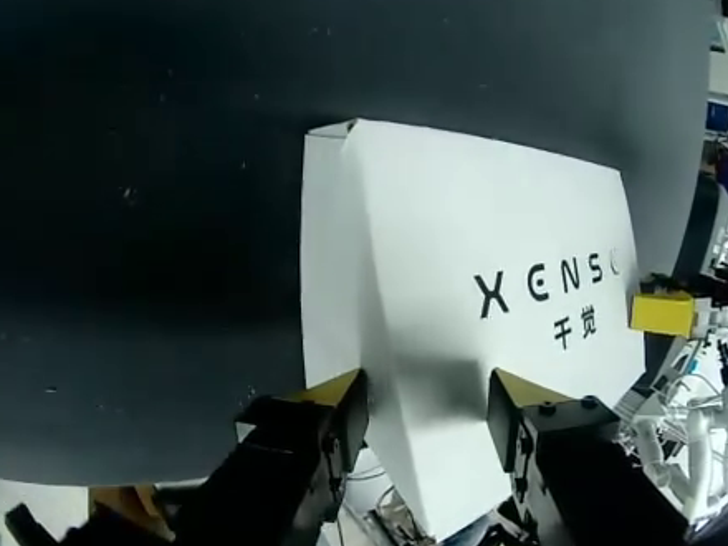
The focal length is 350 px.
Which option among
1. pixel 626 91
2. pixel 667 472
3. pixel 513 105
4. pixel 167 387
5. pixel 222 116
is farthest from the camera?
pixel 667 472

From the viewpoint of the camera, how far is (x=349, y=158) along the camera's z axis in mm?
106

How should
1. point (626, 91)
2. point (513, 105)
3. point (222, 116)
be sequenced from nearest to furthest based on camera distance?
point (222, 116)
point (513, 105)
point (626, 91)

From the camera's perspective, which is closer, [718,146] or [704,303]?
[704,303]

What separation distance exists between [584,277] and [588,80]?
6.11 inches

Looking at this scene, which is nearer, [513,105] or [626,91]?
[513,105]

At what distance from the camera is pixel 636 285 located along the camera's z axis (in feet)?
0.600

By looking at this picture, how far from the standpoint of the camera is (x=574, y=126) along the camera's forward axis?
0.196m

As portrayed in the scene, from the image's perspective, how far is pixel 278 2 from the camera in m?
0.104

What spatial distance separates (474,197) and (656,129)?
330 millimetres

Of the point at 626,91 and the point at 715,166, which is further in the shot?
the point at 715,166

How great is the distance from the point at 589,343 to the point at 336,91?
0.566ft

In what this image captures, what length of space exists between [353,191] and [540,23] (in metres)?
0.170

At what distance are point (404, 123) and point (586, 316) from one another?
0.133 meters

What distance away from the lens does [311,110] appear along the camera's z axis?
12.9 cm

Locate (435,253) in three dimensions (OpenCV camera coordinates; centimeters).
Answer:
(2.3, -0.6, 11.0)

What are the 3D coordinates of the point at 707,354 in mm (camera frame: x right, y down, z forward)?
(3689, 1023, 2354)

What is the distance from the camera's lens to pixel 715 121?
1.888m

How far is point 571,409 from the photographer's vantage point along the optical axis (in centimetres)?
7.2

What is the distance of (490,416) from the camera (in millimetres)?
106

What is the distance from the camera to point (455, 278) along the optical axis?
11.3 centimetres

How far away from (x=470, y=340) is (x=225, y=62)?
13.6 cm

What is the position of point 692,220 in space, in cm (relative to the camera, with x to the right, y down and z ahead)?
(94.4, -14.1, 67.0)
